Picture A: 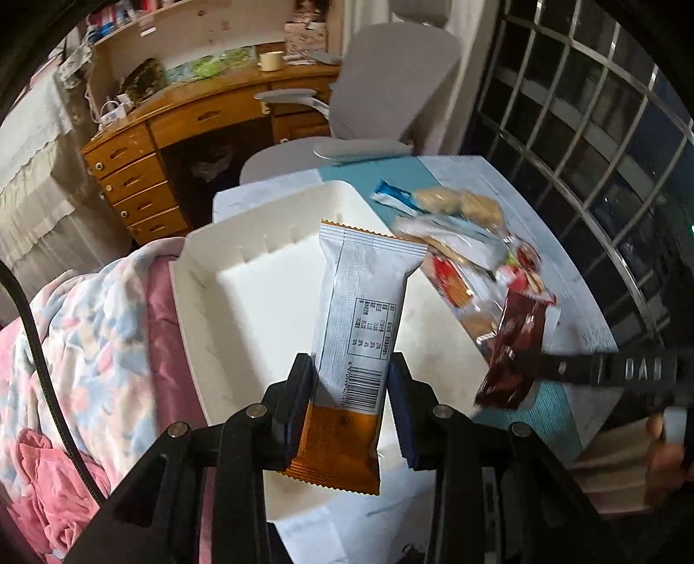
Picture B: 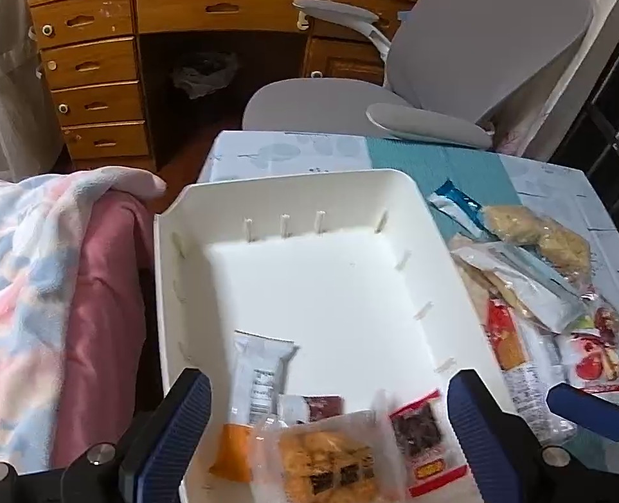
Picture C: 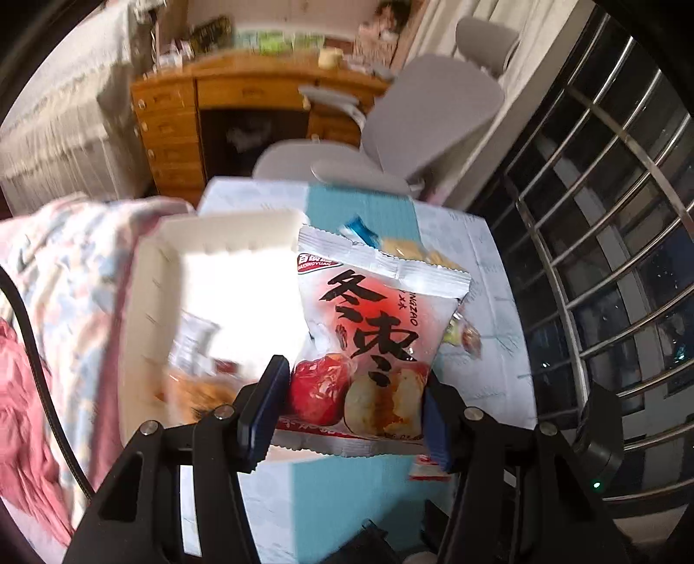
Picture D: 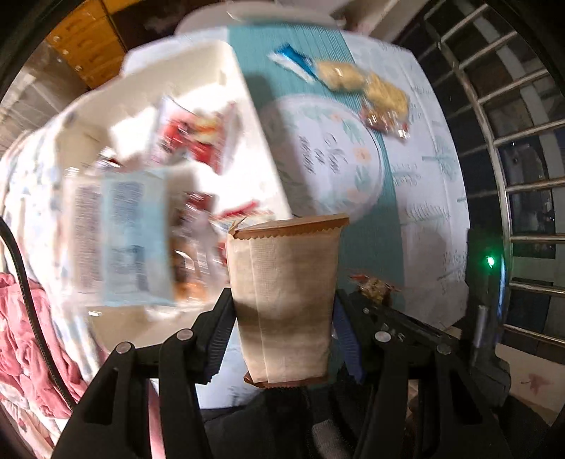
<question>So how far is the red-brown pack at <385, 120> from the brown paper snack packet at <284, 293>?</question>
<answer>I'd say 33.8 cm.</answer>
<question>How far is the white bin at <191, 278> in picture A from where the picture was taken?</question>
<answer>32.2 cm or so.</answer>
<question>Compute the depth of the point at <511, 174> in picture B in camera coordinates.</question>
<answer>I'd say 58.9 cm.</answer>
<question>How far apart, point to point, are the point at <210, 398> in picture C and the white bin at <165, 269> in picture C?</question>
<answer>Close to 24.1 cm.</answer>
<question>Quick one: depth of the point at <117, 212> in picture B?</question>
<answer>Close to 61.4 cm.</answer>
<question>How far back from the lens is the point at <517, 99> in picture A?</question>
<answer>The point at <517, 99> in picture A sits about 50.4 cm away.</answer>
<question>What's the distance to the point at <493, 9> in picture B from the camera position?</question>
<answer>It's 66.4 cm away.</answer>
